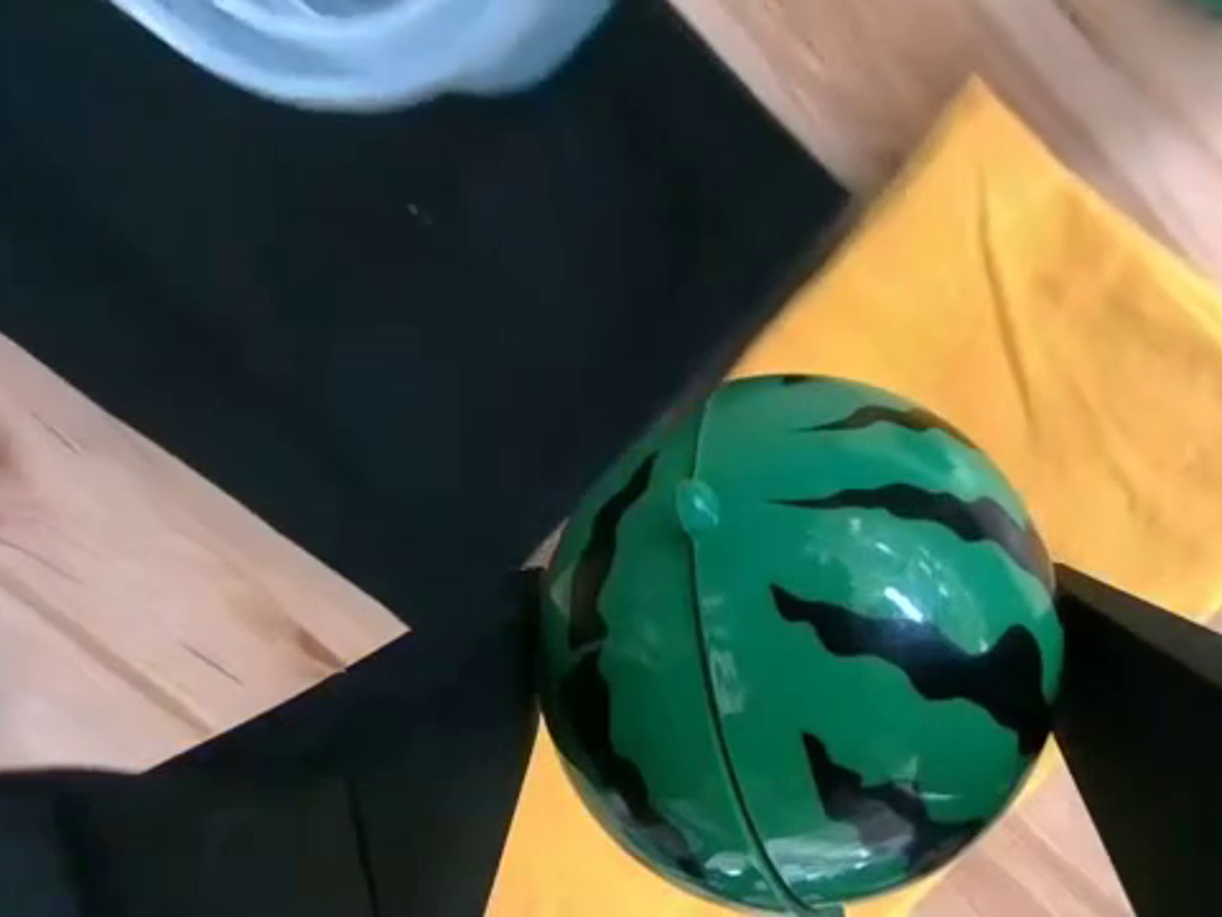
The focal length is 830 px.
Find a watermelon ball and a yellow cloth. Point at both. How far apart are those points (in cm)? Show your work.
Watermelon ball: pixel (800, 640), depth ≈ 7.5 cm
Yellow cloth: pixel (994, 304), depth ≈ 16.3 cm
Gap across the image ≈ 6.7 cm
Depth gap = 16.3 − 7.5 = 8.8 cm
Total distance = √(gap across the image² + depth gap²) = √(6.7² + 8.8²) = 11.1 cm
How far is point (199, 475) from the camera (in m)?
0.203
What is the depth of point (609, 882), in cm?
21.4
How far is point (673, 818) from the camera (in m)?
0.080
